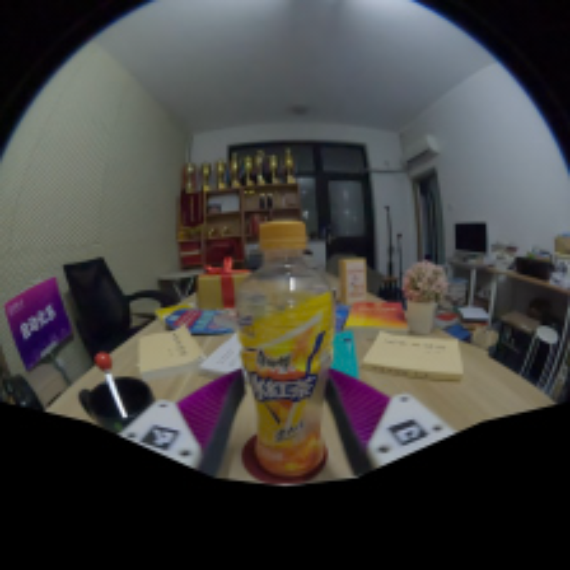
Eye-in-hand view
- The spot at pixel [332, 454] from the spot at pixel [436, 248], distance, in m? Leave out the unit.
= 3.61
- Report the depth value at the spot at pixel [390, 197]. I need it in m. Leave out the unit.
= 3.15
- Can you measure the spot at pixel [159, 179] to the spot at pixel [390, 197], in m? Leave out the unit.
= 3.41
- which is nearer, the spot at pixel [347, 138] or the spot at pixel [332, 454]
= spot at pixel [332, 454]
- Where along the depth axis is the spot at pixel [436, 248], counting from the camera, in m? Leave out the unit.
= 2.85
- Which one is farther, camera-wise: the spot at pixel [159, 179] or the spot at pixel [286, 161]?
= spot at pixel [286, 161]
